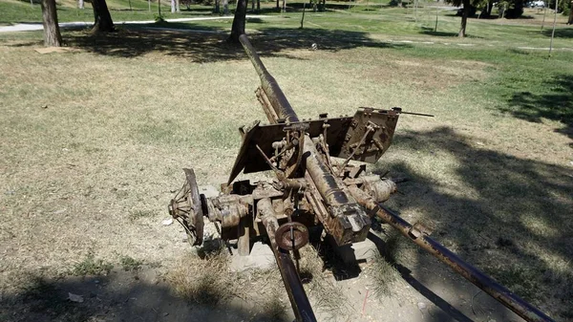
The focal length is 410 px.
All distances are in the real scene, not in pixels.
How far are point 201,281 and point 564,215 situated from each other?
5478 millimetres

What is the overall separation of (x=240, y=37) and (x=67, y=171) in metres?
3.75

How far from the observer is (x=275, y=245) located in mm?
3211

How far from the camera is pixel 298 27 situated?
3369 centimetres

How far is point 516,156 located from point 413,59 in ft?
40.6

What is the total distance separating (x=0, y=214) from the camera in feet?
18.2

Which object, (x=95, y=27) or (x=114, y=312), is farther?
(x=95, y=27)

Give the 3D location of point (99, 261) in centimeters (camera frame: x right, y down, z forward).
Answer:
(-218, 117, 480)

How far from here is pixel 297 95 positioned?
12.4 m

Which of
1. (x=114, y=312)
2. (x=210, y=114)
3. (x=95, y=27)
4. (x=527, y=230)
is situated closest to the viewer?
(x=114, y=312)

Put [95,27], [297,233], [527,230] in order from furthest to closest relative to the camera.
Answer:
[95,27], [527,230], [297,233]

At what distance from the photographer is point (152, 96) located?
11.5 m

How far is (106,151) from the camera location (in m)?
7.79

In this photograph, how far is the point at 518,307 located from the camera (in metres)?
2.75

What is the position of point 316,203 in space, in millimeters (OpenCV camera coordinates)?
(275, 393, 3752)

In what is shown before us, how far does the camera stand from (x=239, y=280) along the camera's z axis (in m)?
4.59

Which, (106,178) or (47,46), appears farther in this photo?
(47,46)

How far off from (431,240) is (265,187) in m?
1.82

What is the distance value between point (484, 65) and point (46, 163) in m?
18.5

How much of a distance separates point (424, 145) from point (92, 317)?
23.5 feet

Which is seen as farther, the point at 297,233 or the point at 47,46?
the point at 47,46

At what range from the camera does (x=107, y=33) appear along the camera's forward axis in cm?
2162

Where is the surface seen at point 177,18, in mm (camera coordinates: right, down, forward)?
(-9554, -12433, 35844)
